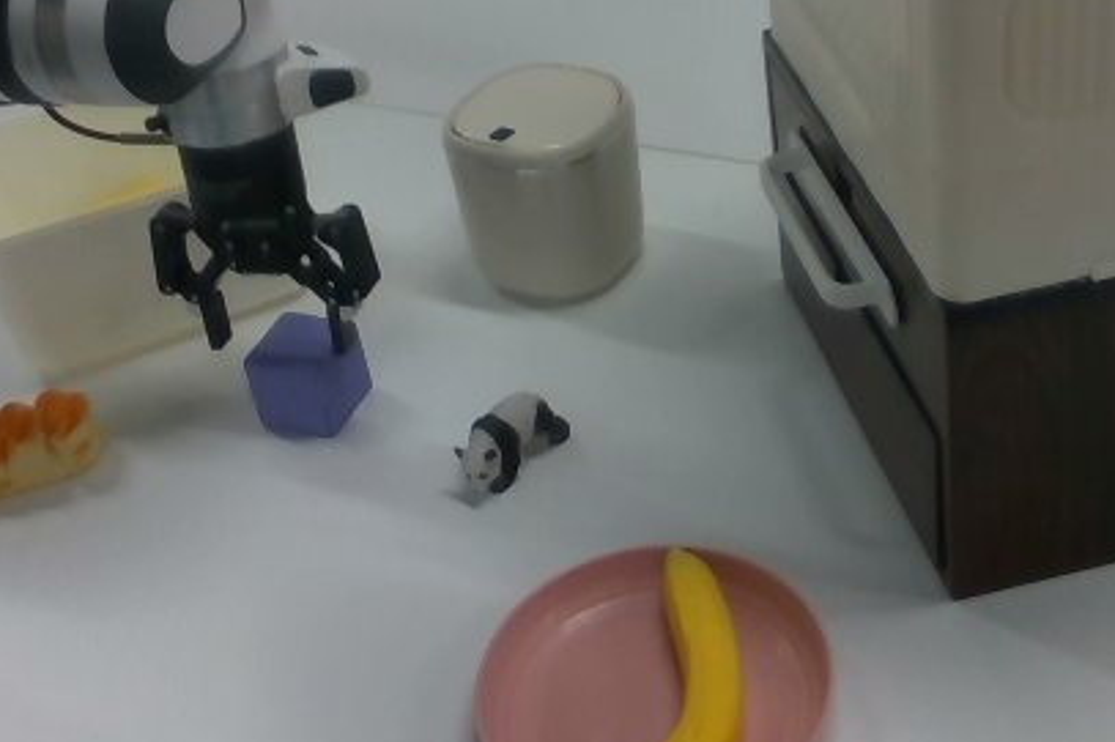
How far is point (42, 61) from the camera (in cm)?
91.4
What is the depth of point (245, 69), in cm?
100.9
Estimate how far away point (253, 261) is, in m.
1.099
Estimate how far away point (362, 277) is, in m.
1.088
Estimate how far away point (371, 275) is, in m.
1.105
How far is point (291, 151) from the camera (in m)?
1.064
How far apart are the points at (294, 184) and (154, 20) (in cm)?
19.3
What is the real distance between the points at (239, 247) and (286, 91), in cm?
12.3
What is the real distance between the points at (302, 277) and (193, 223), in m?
0.085
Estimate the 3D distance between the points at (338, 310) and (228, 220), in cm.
10.0
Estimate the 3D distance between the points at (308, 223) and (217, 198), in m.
0.063
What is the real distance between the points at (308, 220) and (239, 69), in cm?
12.1
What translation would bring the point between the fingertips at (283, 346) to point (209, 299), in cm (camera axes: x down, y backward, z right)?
-3.2, 1.0, -4.8
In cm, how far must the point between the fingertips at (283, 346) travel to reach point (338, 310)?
6.1
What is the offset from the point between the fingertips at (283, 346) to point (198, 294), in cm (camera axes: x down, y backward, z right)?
-3.6, 2.0, -5.4
